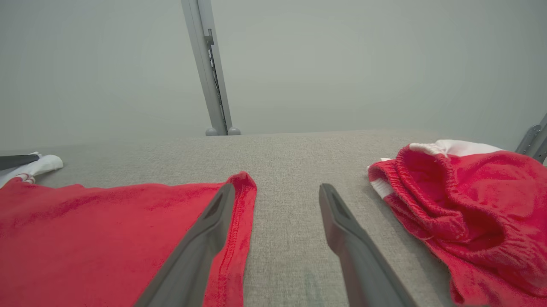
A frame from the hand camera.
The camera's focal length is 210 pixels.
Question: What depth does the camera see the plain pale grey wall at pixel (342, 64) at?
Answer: 0.557 metres

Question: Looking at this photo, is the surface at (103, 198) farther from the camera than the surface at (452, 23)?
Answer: No

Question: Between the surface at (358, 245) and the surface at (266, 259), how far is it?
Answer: 0.095 metres

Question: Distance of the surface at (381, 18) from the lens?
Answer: 0.495 metres

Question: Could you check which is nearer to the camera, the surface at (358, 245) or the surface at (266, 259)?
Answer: The surface at (358, 245)

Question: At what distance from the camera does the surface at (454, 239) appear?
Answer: 0.131 metres

